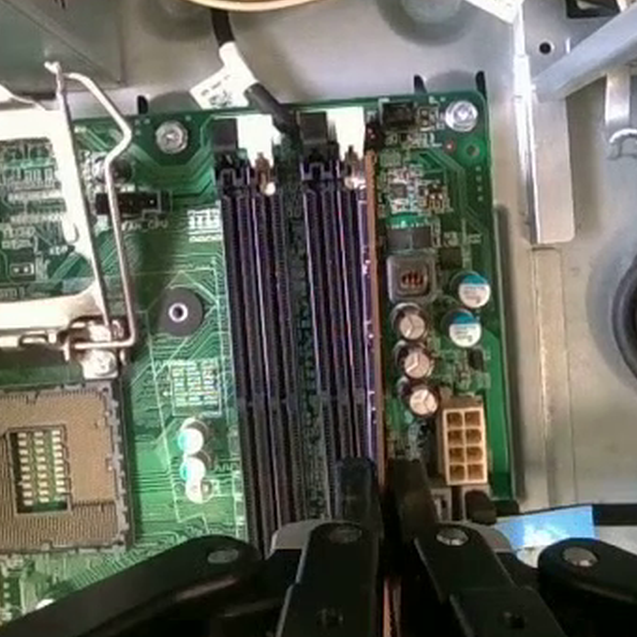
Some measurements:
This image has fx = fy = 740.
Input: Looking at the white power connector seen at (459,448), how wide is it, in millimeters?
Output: 12 millimeters.
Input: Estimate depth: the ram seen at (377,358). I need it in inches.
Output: 6.9 inches.
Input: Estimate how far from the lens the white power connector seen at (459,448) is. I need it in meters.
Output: 0.178 meters.
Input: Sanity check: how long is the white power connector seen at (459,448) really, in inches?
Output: 0.8 inches.
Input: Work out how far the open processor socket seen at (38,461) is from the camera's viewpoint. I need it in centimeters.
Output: 18.5 centimeters.
